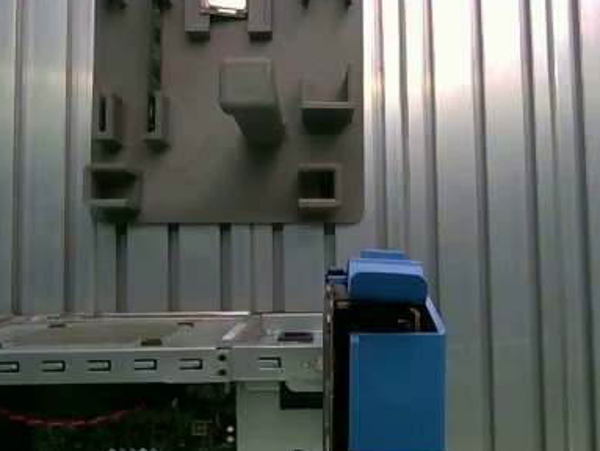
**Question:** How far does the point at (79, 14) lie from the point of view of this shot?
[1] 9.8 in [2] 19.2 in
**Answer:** 2

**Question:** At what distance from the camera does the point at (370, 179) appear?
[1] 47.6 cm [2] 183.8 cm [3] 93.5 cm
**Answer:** 1

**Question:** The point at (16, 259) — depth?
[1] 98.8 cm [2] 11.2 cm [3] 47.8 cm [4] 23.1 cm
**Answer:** 3

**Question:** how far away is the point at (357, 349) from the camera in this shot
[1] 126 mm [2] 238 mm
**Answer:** 1

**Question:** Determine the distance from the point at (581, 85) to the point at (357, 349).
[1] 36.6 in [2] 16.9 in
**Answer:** 2

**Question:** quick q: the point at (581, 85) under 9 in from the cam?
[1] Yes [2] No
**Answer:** 2

